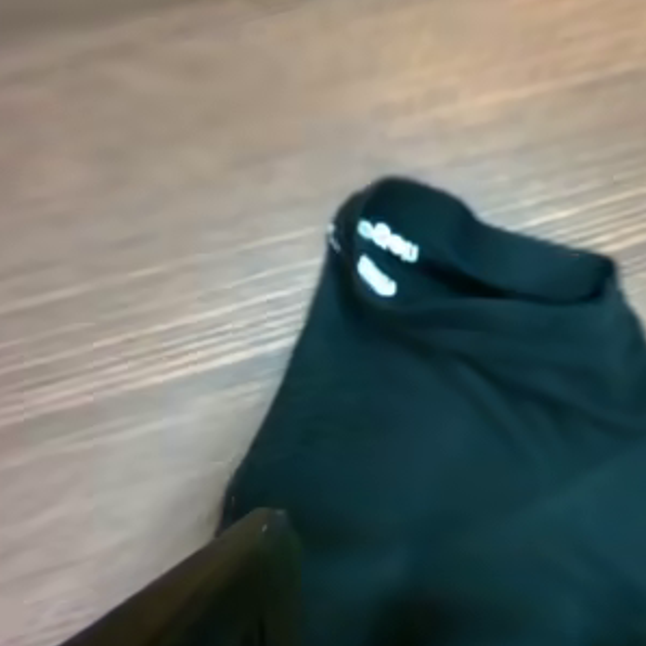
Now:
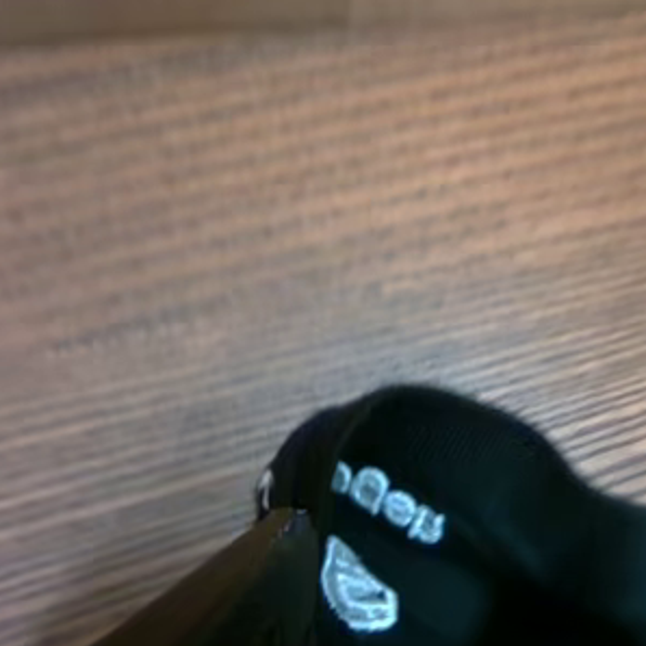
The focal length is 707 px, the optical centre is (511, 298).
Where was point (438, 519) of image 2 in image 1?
[415, 249]
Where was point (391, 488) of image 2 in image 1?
[391, 234]
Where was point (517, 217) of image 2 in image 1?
[464, 95]
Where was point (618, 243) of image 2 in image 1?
[525, 109]
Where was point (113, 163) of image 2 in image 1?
[234, 68]
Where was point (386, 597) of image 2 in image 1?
[391, 283]
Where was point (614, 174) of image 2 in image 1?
[526, 66]
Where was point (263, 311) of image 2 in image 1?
[322, 149]
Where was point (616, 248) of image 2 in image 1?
[524, 112]
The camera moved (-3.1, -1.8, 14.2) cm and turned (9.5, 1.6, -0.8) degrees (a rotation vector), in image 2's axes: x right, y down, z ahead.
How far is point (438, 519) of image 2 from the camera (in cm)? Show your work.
In image 1: (415, 249)
Lens distortion: small
Corrected for the turn = (415, 249) rotated by (-9.5, -1.6, 0.8) degrees = (394, 365)
Disparity in y = 365 - 519 = -154 px
Pixels from centre = 365 - 298 = 67 px
Depth = (focal length · move down - pixels from centre · move ahead) / disparity = (707 · (-1.8) - 67 · 14.2) / (-154) = (-1272.6 - 951.4) / (-154) = -2224 / (-154) = 14.4 cm
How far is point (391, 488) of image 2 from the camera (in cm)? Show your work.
In image 1: (391, 234)
Lens distortion: small
Corrected for the turn = (391, 234) rotated by (-9.5, -1.6, 0.8) degrees = (371, 350)
Disparity in y = 350 - 488 = -138 px
Pixels from centre = 350 - 298 = 52 px
Depth = (focal length · move down - pixels from centre · move ahead) / disparity = (707 · (-1.8) - 52 · 14.2) / (-138) = (-1272.6 - 738.4) / (-138) = -2011 / (-138) = 14.6 cm
